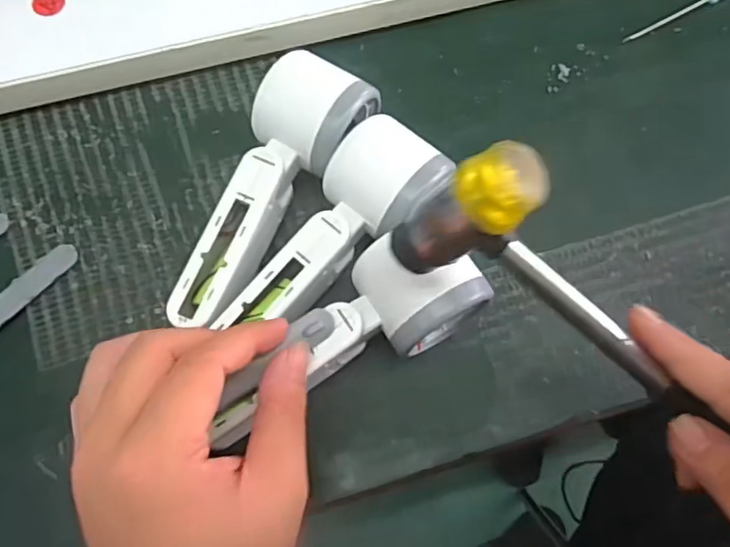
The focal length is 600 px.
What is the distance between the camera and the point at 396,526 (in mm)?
1057

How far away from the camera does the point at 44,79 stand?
0.352m

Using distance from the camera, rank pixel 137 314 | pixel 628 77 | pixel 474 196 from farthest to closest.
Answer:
pixel 628 77 > pixel 137 314 > pixel 474 196

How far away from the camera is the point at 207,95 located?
0.383 m

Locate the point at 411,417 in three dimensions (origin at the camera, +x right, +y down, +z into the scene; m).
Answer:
(0.026, 0.079, 0.326)

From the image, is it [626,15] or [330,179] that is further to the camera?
[626,15]

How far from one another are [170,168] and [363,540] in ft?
2.884

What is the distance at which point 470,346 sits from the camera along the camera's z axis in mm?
336

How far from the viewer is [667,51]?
0.395 m

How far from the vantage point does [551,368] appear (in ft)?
1.091

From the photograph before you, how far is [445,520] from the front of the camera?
3.416ft

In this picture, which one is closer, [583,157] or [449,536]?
[583,157]

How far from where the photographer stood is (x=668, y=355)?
24.8cm

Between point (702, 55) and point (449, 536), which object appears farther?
point (449, 536)

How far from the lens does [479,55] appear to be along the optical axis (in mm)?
388

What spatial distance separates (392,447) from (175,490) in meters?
0.132

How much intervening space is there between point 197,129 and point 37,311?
14.1 centimetres

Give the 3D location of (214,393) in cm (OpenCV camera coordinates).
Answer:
(-6.0, 4.8, 24.1)

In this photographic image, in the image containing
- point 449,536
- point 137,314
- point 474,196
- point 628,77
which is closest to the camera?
point 474,196

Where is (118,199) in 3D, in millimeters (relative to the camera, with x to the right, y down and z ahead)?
(-147, -44, 364)

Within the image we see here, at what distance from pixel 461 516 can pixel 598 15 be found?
2.846ft

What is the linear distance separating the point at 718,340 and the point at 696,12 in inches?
8.97

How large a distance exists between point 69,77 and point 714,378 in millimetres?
368
